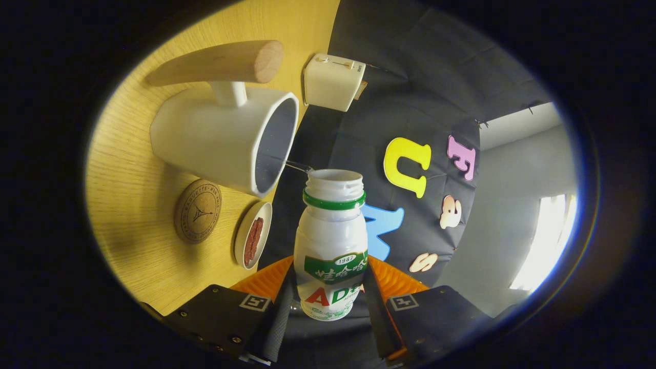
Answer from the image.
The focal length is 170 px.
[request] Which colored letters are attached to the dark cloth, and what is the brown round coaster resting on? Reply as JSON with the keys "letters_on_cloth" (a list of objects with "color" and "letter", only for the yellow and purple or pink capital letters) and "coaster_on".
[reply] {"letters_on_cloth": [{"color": "yellow", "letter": "U"}, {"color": "pink", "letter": "F"}], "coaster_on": "wooden surface"}
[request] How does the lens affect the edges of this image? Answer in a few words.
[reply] Strong fisheye distortion with black edges
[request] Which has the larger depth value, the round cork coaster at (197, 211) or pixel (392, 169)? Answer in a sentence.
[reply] Pixel (392, 169) lies farther out.
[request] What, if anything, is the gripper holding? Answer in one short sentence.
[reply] The gripper is holding a white plastic bottle with a green and white label and no cap.
